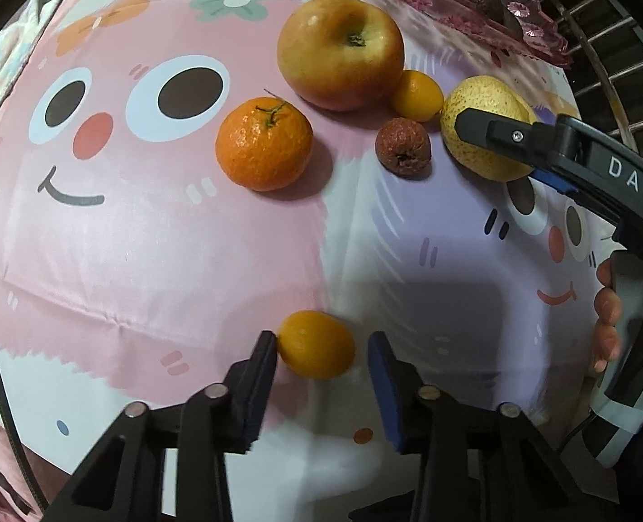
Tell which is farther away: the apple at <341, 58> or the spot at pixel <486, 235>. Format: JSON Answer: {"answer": "spot at pixel <486, 235>"}
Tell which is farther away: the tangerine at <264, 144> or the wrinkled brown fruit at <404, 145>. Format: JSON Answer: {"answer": "wrinkled brown fruit"}
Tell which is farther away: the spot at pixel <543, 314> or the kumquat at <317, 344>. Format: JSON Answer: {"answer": "spot at pixel <543, 314>"}
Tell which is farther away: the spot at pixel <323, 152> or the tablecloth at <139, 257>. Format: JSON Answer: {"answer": "spot at pixel <323, 152>"}
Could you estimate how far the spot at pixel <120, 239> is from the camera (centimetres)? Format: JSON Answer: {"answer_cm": 12.0}
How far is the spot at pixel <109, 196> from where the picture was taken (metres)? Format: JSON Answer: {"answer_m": 0.119}
